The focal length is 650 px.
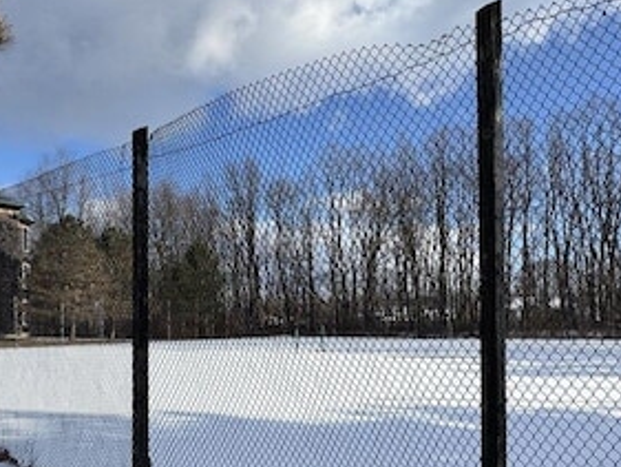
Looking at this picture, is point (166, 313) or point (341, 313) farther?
point (166, 313)

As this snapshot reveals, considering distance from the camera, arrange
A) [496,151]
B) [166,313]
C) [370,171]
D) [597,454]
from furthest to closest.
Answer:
[597,454] → [166,313] → [370,171] → [496,151]

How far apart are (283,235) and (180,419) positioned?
5.10 m

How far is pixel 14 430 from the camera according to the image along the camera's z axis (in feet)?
24.3

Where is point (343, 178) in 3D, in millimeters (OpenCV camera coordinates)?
(188, -267, 3461)

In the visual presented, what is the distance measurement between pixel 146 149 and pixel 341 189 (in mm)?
1573

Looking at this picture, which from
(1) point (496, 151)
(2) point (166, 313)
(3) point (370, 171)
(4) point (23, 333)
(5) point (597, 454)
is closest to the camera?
(1) point (496, 151)

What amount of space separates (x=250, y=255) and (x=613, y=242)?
86.1 inches

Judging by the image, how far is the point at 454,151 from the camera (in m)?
3.08

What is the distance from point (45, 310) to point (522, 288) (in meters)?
6.29

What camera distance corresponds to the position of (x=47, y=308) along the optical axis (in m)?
7.58

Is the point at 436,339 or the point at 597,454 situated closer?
the point at 436,339

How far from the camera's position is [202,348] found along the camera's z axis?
193 inches

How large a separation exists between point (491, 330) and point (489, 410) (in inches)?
12.3

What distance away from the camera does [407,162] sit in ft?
10.8

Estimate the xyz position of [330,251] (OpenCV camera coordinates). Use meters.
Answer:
(0.13, 0.12, 3.72)

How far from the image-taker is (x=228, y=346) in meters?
4.76

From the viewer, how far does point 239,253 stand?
429 centimetres

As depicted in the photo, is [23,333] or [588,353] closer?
[588,353]

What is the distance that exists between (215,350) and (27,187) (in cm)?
220

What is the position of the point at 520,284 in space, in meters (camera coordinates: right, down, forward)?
(0.88, 0.22, 2.66)

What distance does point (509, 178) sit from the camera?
271 centimetres

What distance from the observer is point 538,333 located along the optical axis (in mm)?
2779
